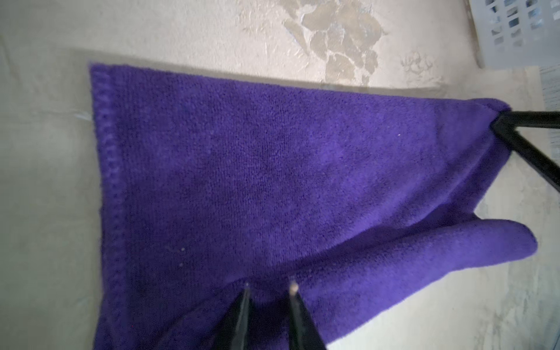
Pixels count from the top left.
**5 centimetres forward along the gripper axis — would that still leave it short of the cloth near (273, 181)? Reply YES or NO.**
NO.

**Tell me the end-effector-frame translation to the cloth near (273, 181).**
Right by 0.3 centimetres; up by 3.2 centimetres; forward by 3.4 centimetres.

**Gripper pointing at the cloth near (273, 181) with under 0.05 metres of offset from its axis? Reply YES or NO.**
YES.

